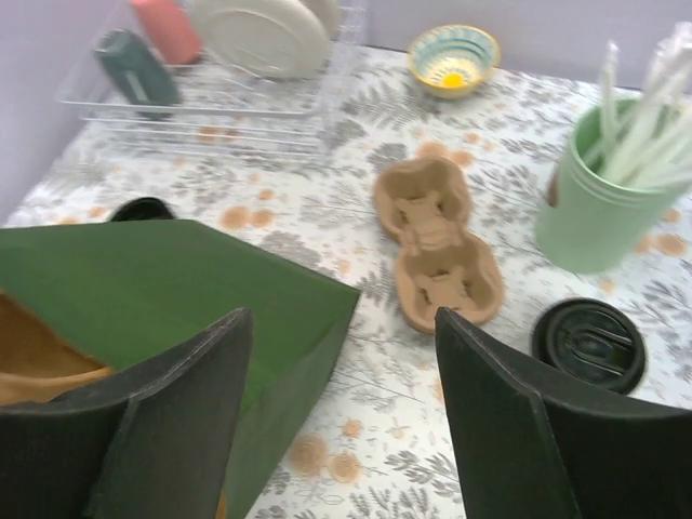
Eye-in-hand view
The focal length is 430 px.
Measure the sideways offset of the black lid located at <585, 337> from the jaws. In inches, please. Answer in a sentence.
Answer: The off-center distance of the black lid located at <585, 337> from the gripper centerline is 7.7 in to the right.
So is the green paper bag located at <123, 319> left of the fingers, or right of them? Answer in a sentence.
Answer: To reach the green paper bag located at <123, 319>, the hand has to go left.
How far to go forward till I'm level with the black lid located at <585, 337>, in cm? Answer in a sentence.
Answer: Counting only the direction the gripper points, the black lid located at <585, 337> is ahead of the jaw tips by 9.5 cm.
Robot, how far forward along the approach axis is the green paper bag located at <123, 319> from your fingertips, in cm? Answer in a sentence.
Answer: In the pointing direction, the distance still to close between the jaws and the green paper bag located at <123, 319> is 5.8 cm.
